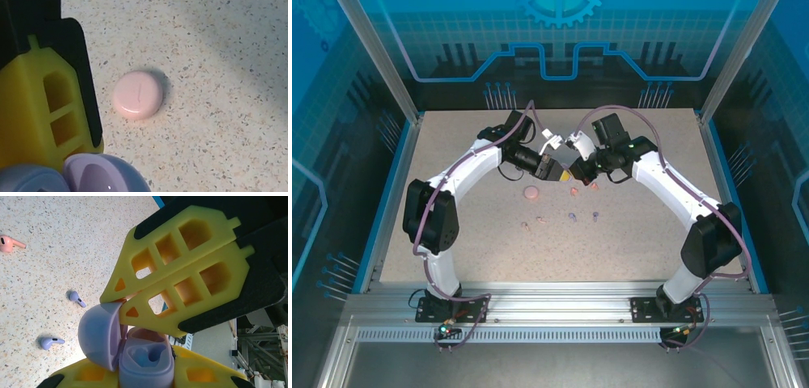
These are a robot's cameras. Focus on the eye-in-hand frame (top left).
[INFO] the round pale pink case at pixel column 138, row 94 est. width: 0.05 m.
